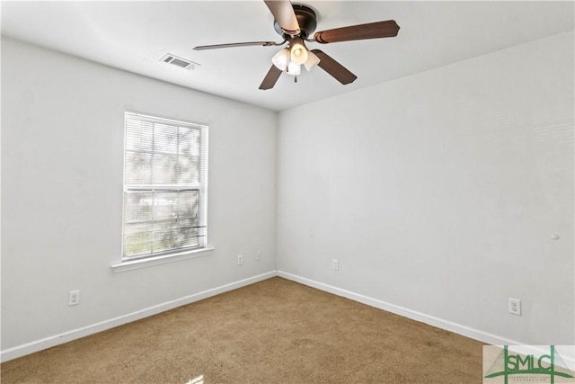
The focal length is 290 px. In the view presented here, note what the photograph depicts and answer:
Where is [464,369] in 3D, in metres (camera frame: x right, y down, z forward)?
(1.29, 1.29, 2.10)

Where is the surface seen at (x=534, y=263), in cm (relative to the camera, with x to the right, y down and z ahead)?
(195, 56, 227)

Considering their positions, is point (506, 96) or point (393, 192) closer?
point (506, 96)

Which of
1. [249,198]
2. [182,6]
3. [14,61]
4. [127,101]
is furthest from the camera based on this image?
[249,198]

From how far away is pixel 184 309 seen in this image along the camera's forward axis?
313 cm

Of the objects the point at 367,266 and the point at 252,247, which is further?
the point at 252,247

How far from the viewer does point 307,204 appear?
3914 mm

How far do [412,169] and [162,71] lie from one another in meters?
2.69

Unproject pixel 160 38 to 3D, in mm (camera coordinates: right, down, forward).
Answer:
(-974, -1178, 2199)

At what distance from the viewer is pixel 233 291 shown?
367 centimetres

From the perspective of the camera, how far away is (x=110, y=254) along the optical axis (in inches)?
108

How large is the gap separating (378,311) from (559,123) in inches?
90.3

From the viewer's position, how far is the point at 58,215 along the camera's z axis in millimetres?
2443

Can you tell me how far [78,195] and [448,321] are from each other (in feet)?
11.7

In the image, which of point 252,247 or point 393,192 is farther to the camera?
point 252,247

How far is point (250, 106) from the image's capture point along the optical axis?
3971mm

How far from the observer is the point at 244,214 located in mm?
3912

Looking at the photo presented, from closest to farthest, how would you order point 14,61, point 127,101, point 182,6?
point 182,6
point 14,61
point 127,101

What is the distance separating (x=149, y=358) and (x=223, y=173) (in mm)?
2115

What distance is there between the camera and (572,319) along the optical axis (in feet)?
6.91

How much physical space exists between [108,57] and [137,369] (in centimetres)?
256

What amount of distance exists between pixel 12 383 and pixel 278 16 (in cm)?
288

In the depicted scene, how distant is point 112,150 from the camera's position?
9.00ft
